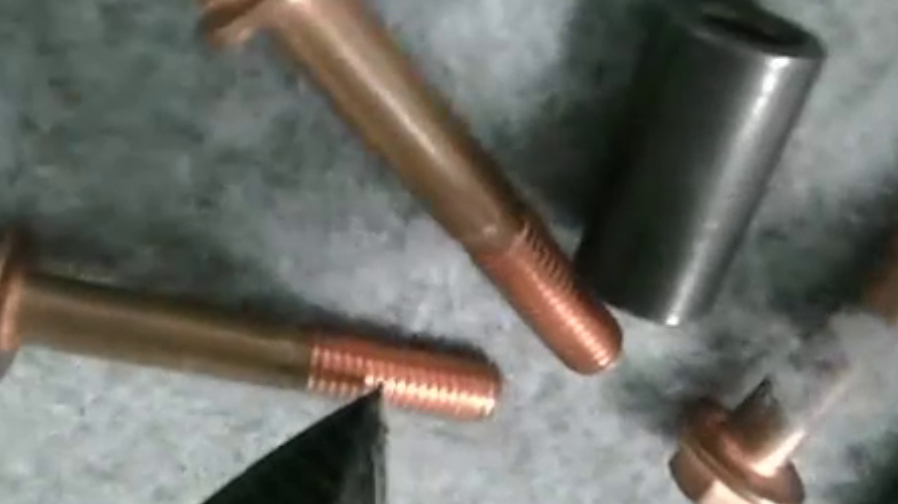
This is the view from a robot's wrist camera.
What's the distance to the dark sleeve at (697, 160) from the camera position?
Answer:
Its depth is about 9.6 centimeters.
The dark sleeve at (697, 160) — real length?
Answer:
Best guess, 3.6 centimeters.
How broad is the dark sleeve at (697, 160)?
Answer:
1.6 centimeters
